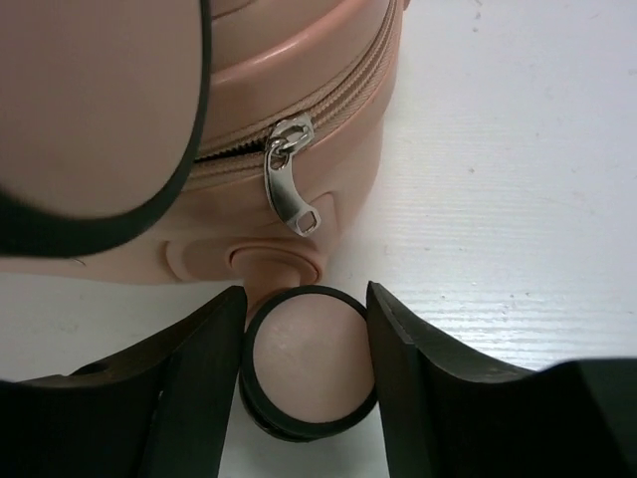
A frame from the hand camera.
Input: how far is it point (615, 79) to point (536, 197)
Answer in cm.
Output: 14.3 cm.
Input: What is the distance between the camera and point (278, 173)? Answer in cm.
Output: 11.5 cm.
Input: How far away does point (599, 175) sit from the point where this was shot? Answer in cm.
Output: 24.0 cm.
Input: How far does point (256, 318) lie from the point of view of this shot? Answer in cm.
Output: 14.3 cm.
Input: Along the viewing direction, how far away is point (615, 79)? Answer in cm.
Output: 28.8 cm.
